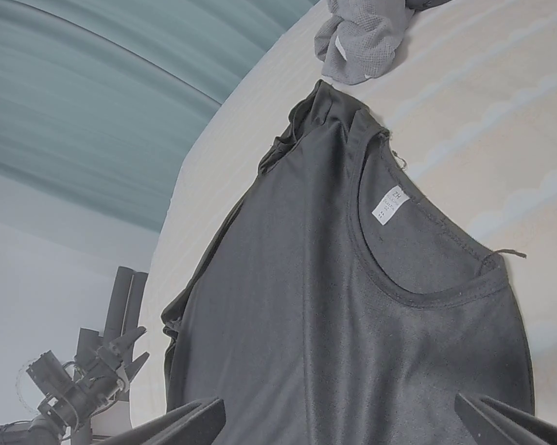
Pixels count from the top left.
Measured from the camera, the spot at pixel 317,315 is 8 inches away.
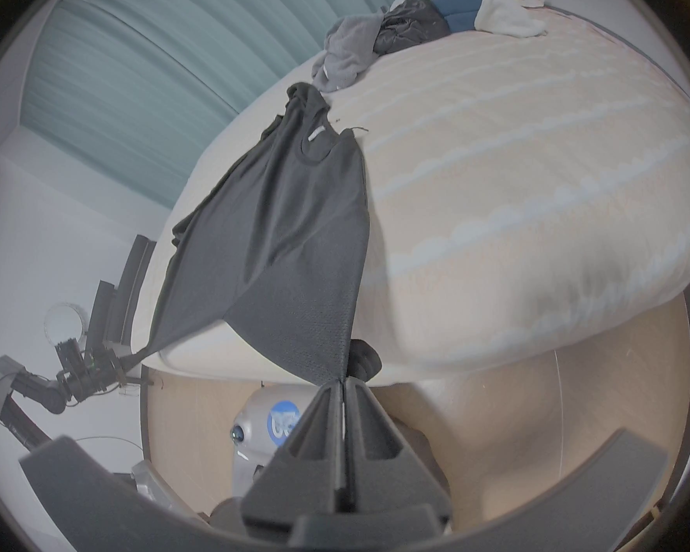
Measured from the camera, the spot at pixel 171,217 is 32 inches away.
